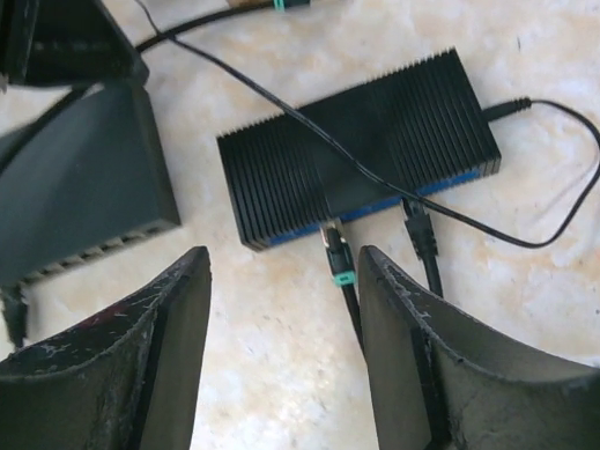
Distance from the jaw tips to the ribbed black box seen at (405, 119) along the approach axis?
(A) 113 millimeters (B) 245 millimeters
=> A
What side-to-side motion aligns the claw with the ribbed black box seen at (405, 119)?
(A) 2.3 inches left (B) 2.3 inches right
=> B
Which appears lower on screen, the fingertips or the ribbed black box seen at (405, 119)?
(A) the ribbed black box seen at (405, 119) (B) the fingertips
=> B
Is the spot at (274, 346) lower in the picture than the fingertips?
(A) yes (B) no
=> A
